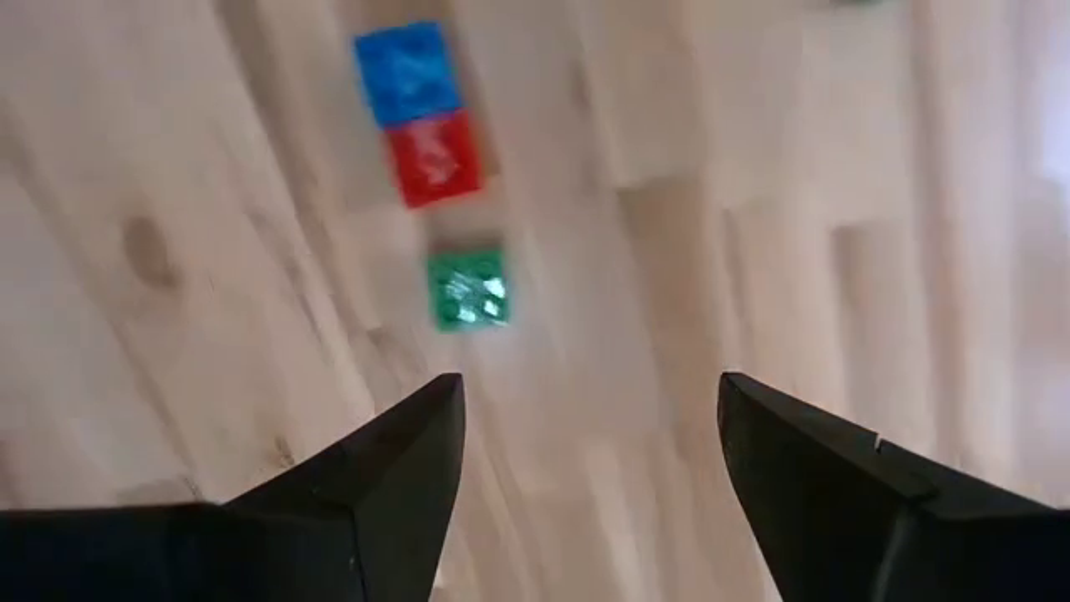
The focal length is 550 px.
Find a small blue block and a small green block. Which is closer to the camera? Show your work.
Small blue block: at (403, 57), depth ≈ 19.7 cm
Small green block: at (465, 275), depth ≈ 22.2 cm
Compare the depths: 19.7 < 22.2
Answer: small blue block
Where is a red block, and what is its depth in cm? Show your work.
Position in the image: (432, 147)
Endpoints: (424, 119), (446, 198)
Apparent span = √((446 − 424)² + (198 − 119)²) = 82 px
Actual span ≈ 3.0 cm
Distance from the camera = focal length × actual span / apparent span = 550 × 3.0 / 82 = 20.1 cm
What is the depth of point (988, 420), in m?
0.281
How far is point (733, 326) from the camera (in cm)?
25.6
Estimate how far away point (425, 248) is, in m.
0.235
